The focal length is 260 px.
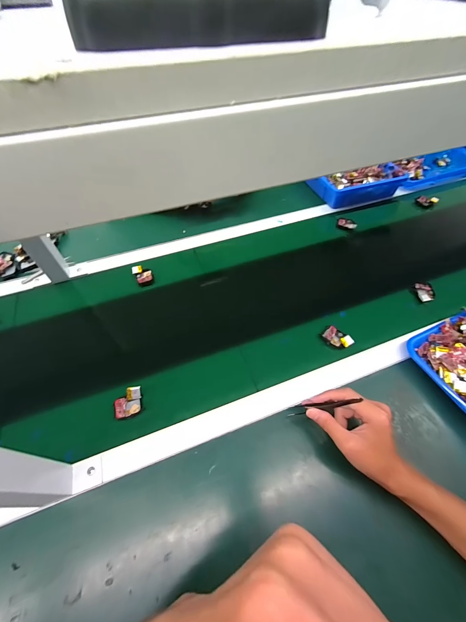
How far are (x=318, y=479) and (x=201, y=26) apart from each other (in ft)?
1.52

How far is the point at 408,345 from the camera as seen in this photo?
46.9 centimetres

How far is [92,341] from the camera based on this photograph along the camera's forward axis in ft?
2.38

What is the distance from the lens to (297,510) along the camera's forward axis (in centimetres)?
35.8

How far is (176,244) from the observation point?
66.2cm

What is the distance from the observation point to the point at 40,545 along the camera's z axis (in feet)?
1.08

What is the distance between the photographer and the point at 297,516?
354 mm

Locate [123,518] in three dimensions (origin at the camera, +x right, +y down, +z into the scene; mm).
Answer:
(-145, 275, 345)

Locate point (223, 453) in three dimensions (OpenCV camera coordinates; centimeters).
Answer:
(-1.4, 21.3, 39.0)

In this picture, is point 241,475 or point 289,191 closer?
point 241,475

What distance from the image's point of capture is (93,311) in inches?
28.24

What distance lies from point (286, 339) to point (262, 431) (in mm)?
171

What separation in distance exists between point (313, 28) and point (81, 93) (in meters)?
0.10

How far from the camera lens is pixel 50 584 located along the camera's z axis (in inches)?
12.16

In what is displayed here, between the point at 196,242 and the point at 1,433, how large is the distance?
1.720ft

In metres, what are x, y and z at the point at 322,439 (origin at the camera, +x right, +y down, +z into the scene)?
(0.135, 0.193, 0.392)

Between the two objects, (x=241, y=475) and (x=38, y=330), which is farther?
(x=38, y=330)

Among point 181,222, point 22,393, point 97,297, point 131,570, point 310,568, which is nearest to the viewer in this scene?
point 310,568

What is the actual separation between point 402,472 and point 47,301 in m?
0.73

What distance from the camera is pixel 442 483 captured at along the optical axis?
0.38m

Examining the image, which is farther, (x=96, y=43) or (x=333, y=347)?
(x=333, y=347)

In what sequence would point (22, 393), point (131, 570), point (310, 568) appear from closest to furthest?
point (310, 568)
point (131, 570)
point (22, 393)

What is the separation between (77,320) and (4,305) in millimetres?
157
